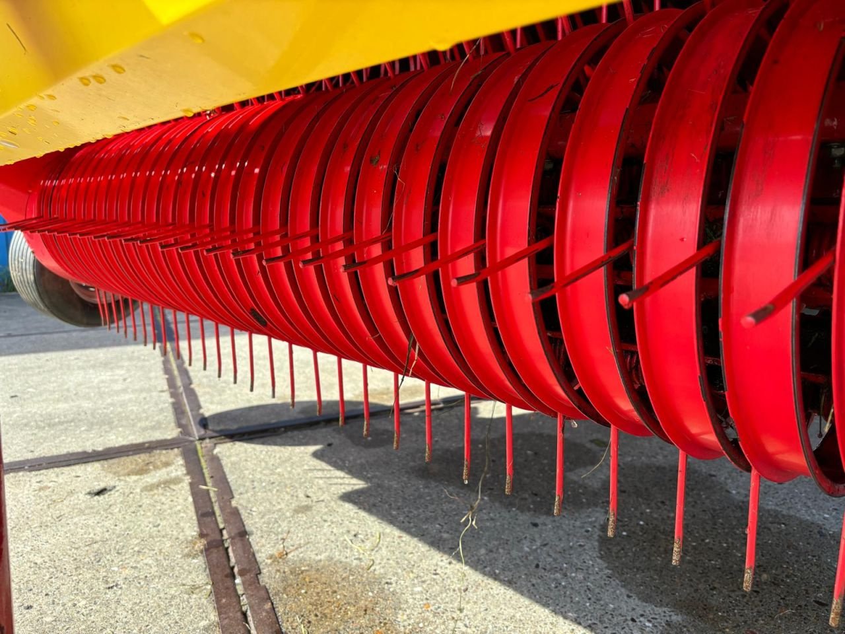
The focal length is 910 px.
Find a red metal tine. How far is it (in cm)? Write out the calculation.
Location: (751, 531)
Edges: (747, 592), (755, 469)
Apparent span = sqrt((755 - 747)**2 + (592 - 469)**2) = 123 px
True span ~ 9.4 cm
Distance = focal length * true span / apparent span = 910 * 9.4 / 123 = 69.5 cm
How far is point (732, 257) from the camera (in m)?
0.59
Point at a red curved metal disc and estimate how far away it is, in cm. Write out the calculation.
Location: (602, 214)
Edges: (598, 411), (628, 26)
Apparent span = sqrt((628 - 598)**2 + (411 - 26)**2) = 386 px
True span ~ 28.3 cm
Distance = focal length * true span / apparent span = 910 * 28.3 / 386 = 66.7 cm
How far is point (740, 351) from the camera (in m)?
0.61
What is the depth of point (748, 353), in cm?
60.6
